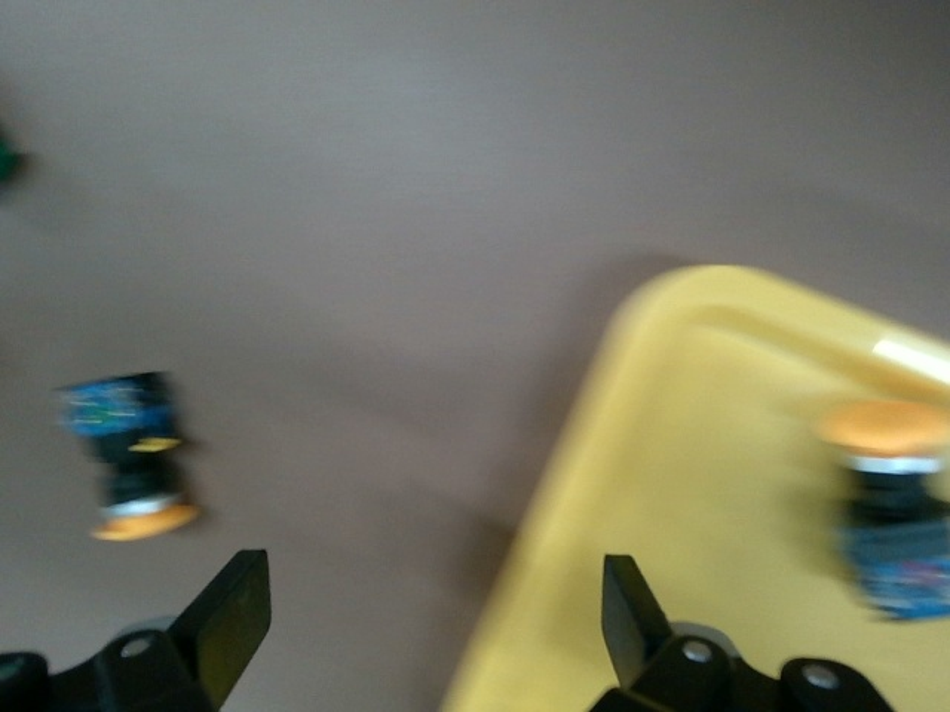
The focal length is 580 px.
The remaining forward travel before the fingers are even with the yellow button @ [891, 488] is 4.8 centimetres.
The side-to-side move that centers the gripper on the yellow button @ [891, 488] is 16.5 centimetres right.
